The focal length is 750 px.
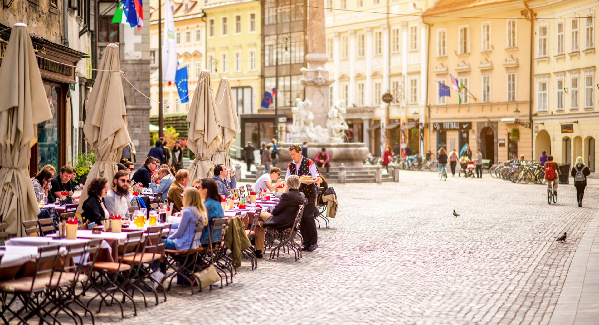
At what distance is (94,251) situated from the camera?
7355mm

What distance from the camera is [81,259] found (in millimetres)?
7195

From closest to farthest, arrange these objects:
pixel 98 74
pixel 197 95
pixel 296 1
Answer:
pixel 98 74 → pixel 197 95 → pixel 296 1

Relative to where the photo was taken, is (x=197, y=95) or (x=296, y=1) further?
(x=296, y=1)

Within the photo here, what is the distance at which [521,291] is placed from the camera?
361 inches

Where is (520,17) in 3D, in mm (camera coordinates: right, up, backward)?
(13580, 8935, -46062)

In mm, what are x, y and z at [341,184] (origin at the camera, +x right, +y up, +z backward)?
(1714, -879, -30359)

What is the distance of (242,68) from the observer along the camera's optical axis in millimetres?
66188

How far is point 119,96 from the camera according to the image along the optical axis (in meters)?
12.0

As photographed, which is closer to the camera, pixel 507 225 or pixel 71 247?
pixel 71 247

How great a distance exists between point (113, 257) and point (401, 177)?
97.9 ft

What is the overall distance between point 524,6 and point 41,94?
4043cm

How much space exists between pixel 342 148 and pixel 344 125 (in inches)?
67.9

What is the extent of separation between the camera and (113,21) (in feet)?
79.8

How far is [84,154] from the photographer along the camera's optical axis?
884 inches

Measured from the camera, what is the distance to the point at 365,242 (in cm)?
1326

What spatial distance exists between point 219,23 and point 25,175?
60199 mm

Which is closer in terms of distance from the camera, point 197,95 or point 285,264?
point 285,264

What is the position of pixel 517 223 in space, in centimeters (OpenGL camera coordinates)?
(486, -136, -1669)

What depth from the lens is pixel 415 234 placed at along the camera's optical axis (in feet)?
47.6

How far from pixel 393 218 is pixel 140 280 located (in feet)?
33.1

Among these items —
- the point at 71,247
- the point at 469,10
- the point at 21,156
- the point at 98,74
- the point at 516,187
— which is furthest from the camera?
the point at 469,10

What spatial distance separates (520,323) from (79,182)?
12.0 m
